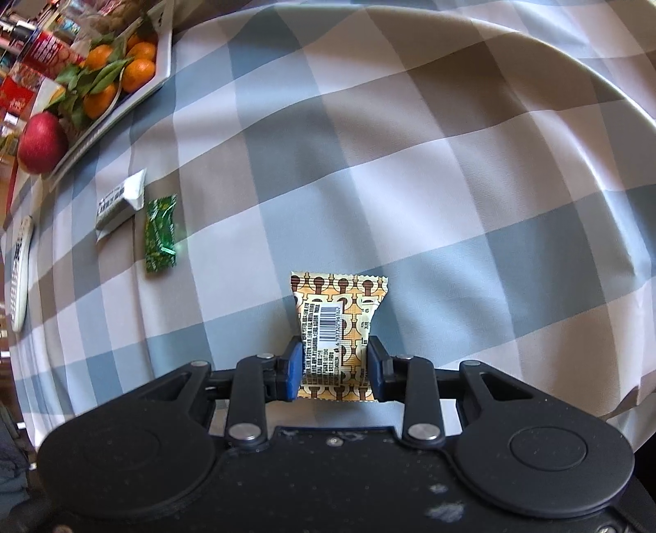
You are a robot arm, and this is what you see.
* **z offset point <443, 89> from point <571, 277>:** 3.1 cm
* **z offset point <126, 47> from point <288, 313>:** 3.8 cm
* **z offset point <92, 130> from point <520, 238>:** 7.7 cm
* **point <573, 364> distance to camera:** 13.1 cm
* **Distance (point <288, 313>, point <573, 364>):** 17.5 cm
